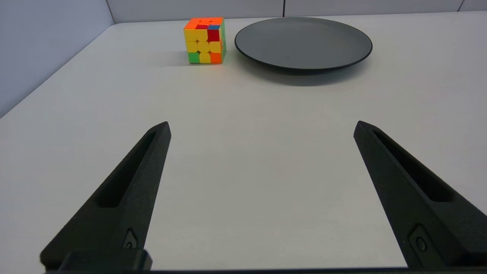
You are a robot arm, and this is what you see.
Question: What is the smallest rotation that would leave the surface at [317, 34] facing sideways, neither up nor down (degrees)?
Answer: 82°

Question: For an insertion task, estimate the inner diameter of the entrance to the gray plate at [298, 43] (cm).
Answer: 21 cm

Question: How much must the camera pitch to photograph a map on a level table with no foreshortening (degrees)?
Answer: 48°

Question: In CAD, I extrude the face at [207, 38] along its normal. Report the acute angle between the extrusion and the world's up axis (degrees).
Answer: 90°

